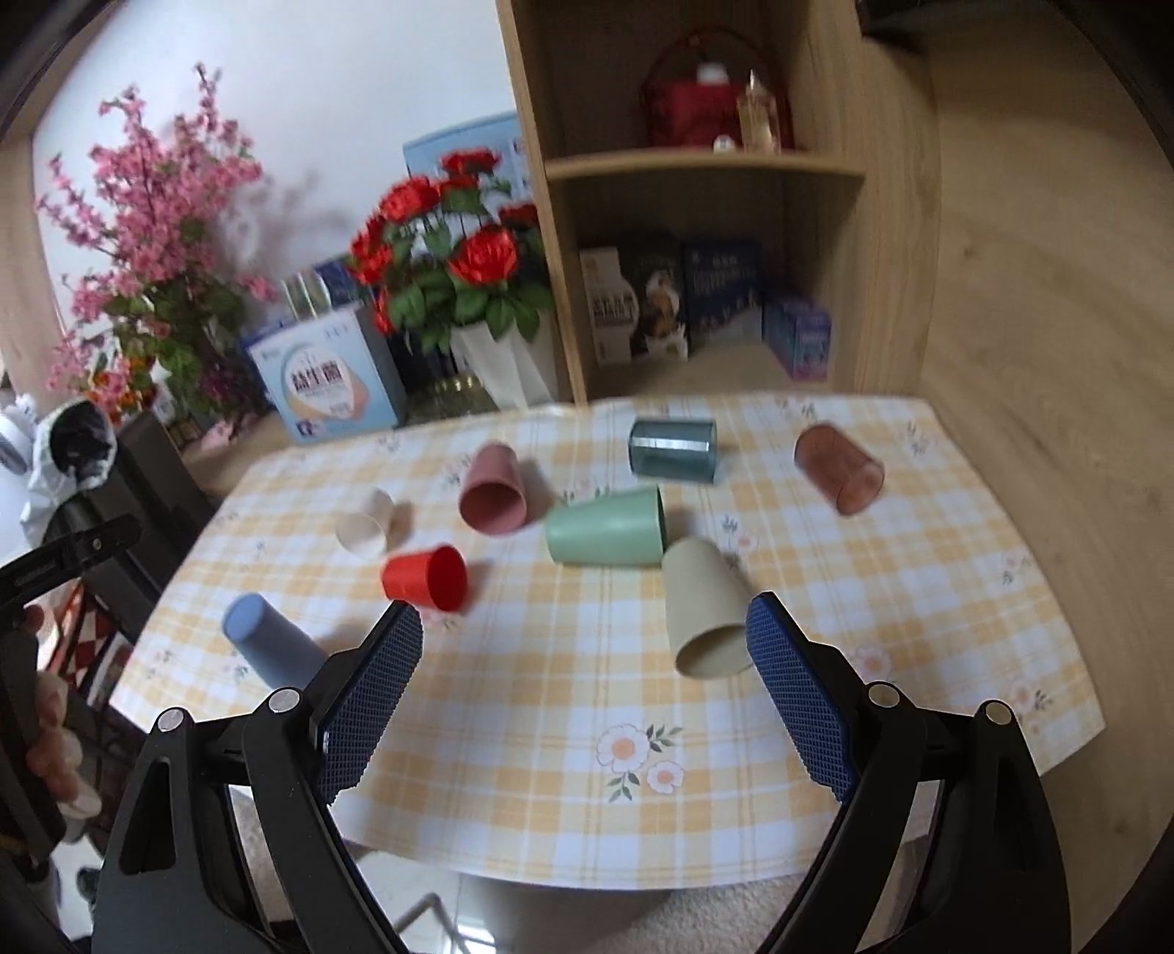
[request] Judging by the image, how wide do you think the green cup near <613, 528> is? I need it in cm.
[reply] 6.4 cm.
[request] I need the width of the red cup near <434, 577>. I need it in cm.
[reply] 5.1 cm.
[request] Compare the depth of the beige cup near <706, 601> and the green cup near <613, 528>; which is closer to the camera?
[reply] The beige cup.
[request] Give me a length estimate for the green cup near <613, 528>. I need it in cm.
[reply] 10.7 cm.
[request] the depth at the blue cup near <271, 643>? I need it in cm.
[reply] 30.2 cm.
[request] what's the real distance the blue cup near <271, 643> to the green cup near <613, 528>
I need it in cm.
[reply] 31.8 cm.
